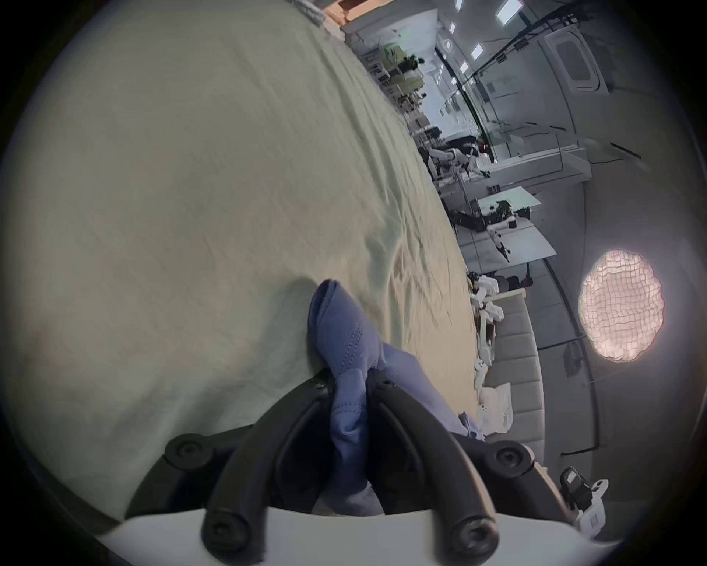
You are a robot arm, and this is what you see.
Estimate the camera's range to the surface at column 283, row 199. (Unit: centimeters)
The camera is 11.1 centimeters from the surface at column 283, row 199.
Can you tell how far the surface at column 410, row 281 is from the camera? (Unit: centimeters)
Roughly 24.1 centimeters from the viewpoint.
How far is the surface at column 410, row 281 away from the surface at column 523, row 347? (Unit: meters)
Looks like 1.196 meters.
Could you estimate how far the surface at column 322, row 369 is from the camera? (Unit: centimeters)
About 10.6 centimeters.
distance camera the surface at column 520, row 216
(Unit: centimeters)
Depth: 217.3 centimeters.
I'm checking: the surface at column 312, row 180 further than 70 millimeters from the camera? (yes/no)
yes
